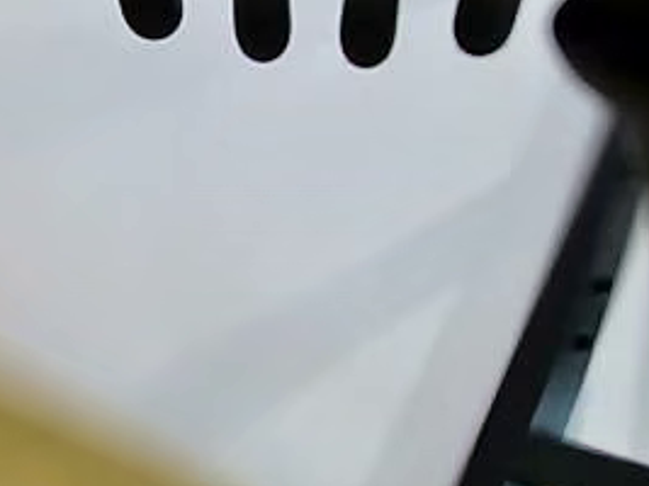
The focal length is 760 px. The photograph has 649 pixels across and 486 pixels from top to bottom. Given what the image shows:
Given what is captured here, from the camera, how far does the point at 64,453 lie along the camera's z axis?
8.48 inches

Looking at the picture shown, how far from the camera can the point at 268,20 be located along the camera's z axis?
0.180m

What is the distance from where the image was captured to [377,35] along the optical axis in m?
0.172

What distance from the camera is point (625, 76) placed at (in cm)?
6.1
